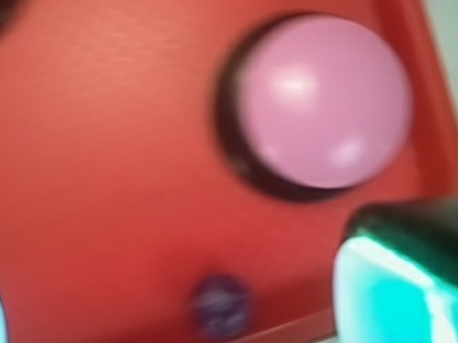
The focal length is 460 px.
- the pink button at pixel x=324, y=90 physical width: 0.08 m
- measured depth of the pink button at pixel x=324, y=90: 0.19 m
